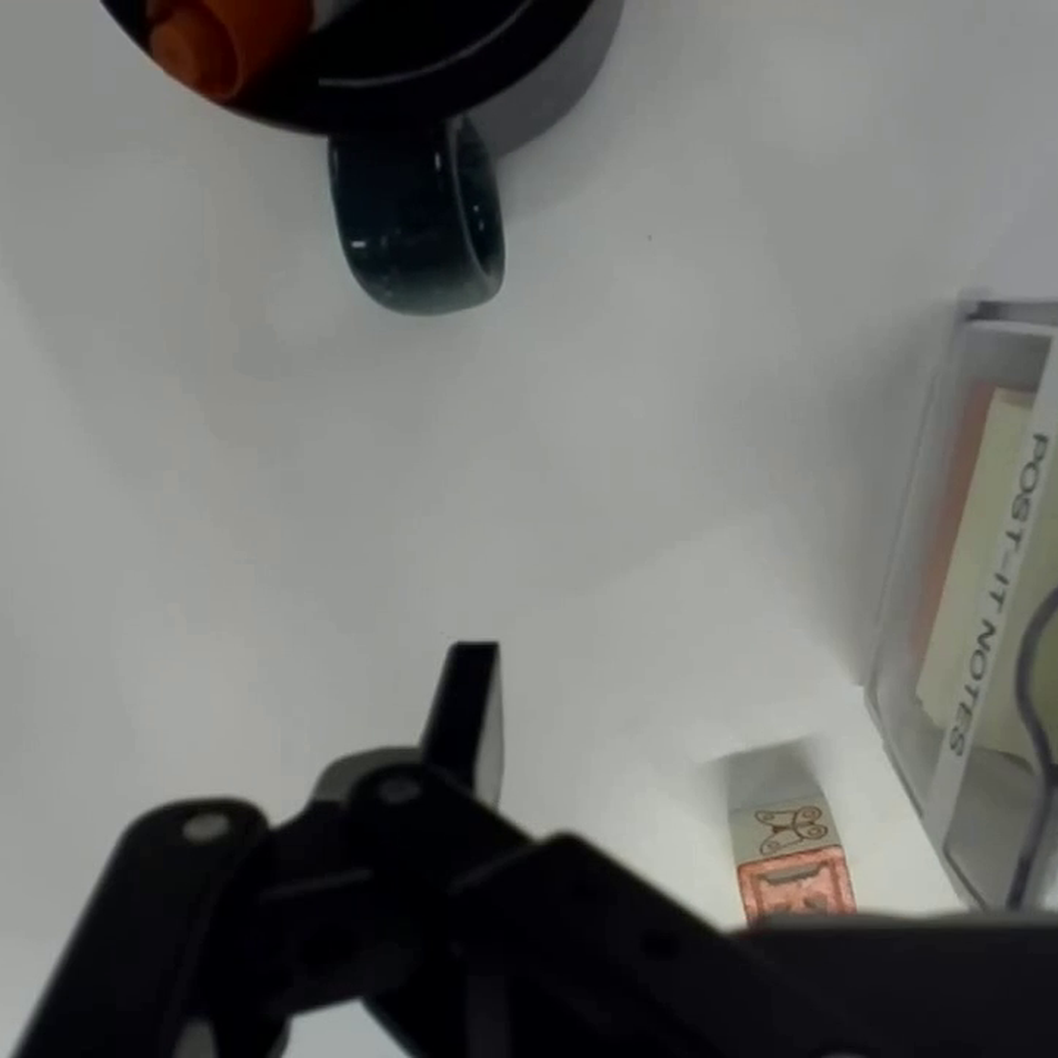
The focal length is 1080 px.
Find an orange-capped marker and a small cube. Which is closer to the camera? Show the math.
Orange-capped marker: at (227, 41), depth ≈ 17.5 cm
Small cube: at (794, 860), depth ≈ 29.3 cm
Depths: 17.5 < 29.3
Closer: orange-capped marker
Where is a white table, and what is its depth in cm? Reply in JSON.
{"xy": [131, 588], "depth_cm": 31.5}
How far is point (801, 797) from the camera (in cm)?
32.3
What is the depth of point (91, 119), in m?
0.28
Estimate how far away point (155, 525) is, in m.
0.31
